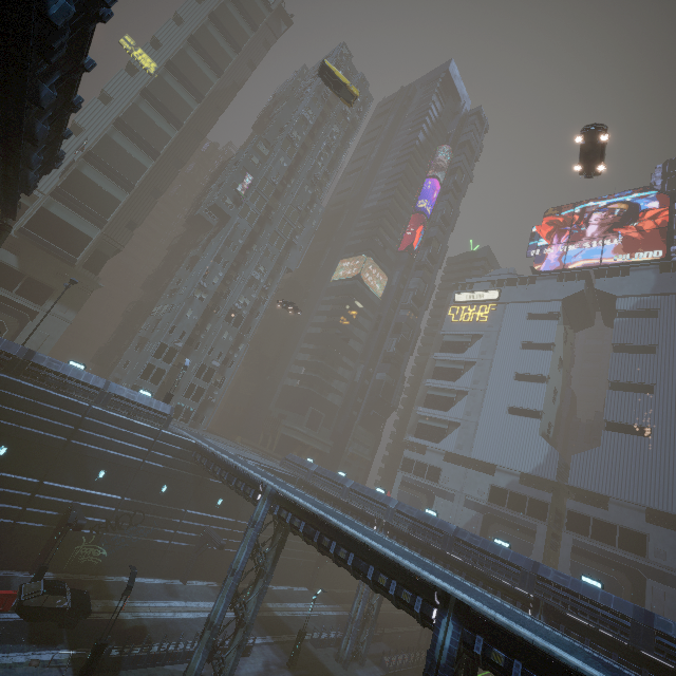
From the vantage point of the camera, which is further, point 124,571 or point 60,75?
point 124,571

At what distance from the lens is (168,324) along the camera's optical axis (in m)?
44.2

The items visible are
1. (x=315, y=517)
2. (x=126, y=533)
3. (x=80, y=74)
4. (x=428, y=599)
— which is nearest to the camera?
(x=80, y=74)

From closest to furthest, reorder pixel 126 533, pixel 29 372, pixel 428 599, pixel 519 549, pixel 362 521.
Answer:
pixel 428 599
pixel 29 372
pixel 126 533
pixel 362 521
pixel 519 549

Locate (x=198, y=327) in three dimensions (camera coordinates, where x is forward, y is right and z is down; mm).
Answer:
(48344, -20017, -1435)

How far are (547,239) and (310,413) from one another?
57371 mm

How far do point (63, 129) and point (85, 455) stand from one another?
915 inches

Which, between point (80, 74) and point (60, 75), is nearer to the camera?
point (60, 75)

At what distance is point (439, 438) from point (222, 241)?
49085 mm

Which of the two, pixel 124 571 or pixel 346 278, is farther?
pixel 346 278

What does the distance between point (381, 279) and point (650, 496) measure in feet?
183

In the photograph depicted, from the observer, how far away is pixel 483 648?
1266 cm

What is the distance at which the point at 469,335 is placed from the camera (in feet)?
222

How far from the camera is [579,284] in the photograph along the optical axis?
5841cm

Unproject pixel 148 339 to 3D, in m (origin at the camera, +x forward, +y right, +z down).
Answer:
(50.09, -28.10, 0.23)

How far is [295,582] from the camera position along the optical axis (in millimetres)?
42000

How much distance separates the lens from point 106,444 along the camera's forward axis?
91.0 feet

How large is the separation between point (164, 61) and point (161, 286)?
3272 centimetres

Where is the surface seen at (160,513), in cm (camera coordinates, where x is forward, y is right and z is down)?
(3072, -1618, 1598)

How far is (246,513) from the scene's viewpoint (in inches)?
1460

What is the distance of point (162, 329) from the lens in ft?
148

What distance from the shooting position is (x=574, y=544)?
42.5 metres

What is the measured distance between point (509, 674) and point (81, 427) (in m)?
30.5
